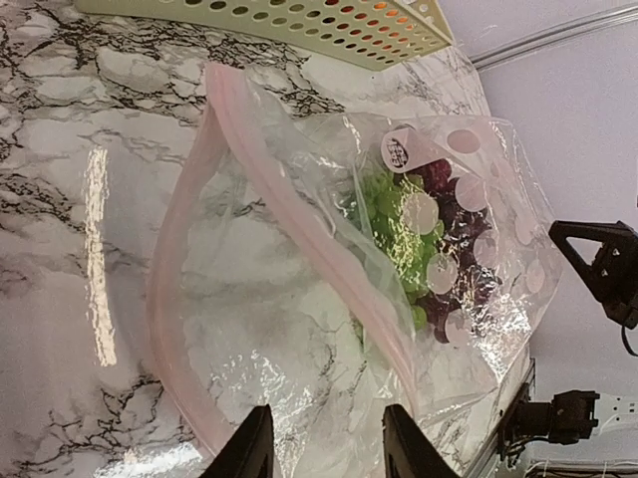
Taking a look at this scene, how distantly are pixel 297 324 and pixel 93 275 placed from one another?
109mm

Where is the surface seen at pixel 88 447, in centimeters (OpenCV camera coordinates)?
(-9.3, 7.9, 9.3)

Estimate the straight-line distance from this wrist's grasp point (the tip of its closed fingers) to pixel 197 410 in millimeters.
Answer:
73

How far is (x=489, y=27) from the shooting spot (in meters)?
0.57

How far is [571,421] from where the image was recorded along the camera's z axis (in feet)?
1.25

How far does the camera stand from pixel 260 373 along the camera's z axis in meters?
0.16

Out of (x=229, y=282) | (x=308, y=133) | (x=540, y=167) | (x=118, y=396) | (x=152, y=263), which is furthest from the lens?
(x=540, y=167)

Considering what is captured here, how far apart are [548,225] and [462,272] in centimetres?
10.9

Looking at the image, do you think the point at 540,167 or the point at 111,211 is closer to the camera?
the point at 111,211

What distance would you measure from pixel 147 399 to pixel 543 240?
0.30 meters

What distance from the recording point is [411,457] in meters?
0.06

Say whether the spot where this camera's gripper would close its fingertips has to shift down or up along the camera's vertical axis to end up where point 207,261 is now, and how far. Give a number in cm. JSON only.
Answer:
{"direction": "up", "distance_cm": 4.6}

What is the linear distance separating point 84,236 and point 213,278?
6.3 centimetres

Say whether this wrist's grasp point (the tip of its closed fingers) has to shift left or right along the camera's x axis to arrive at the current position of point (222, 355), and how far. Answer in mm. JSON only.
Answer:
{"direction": "left", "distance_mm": 49}

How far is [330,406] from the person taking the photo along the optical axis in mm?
188

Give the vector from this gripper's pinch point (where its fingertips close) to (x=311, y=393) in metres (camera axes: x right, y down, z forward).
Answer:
(-0.009, 0.032, 0.087)

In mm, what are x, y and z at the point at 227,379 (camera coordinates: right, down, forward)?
(-46, 63, 146)

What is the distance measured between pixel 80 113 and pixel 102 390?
11.6cm

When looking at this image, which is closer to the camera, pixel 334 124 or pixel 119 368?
pixel 119 368

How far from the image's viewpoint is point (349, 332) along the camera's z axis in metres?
0.21

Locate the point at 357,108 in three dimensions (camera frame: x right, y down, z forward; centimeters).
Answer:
(2.6, -11.3, 26.0)

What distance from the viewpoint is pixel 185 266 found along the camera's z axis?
0.463ft

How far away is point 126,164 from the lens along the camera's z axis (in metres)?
0.13

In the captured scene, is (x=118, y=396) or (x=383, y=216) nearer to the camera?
(x=118, y=396)

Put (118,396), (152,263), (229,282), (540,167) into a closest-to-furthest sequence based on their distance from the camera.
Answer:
(118,396) < (152,263) < (229,282) < (540,167)

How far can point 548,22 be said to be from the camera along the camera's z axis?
528mm

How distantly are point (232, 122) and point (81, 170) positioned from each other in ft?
0.27
